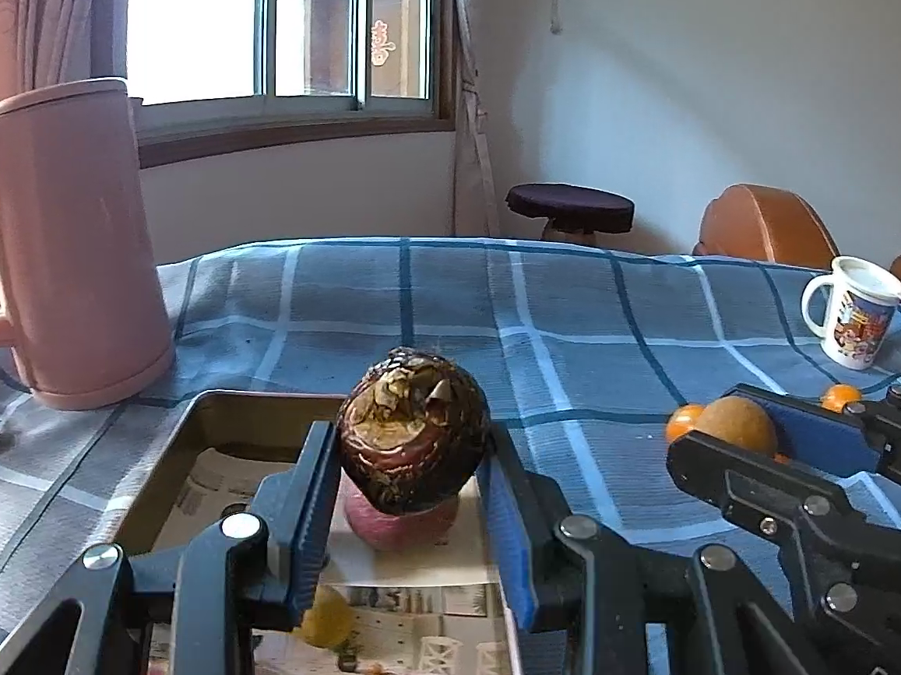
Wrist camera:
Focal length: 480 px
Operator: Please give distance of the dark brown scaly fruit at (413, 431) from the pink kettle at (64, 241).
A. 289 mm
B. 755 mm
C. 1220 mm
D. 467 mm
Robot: A
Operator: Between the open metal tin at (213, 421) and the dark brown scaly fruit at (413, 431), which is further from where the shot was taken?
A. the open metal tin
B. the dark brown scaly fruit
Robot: A
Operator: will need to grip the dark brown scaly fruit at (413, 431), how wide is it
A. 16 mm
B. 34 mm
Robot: B
